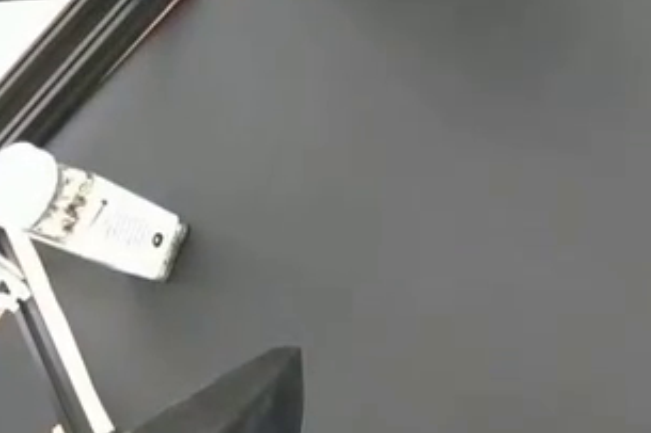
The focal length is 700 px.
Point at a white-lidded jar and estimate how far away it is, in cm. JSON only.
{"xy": [48, 199], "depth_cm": 35.4}
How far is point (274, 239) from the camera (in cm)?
40.7
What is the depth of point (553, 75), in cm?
36.3
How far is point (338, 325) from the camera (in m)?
0.37
